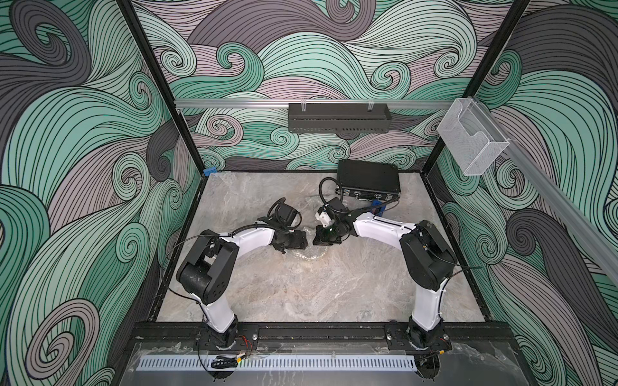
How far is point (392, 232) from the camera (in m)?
0.566
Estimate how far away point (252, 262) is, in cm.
91.8
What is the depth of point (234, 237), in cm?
54.0
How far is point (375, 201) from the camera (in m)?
1.078
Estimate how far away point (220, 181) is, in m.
1.198
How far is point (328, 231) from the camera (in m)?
0.824
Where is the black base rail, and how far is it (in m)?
(194, 330), 0.760 m
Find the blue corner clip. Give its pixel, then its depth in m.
(207, 171), 1.245 m
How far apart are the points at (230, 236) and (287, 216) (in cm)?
25.5
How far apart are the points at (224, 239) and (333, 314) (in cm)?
50.6
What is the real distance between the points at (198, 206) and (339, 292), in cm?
73.5
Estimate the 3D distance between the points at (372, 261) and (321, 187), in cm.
37.2
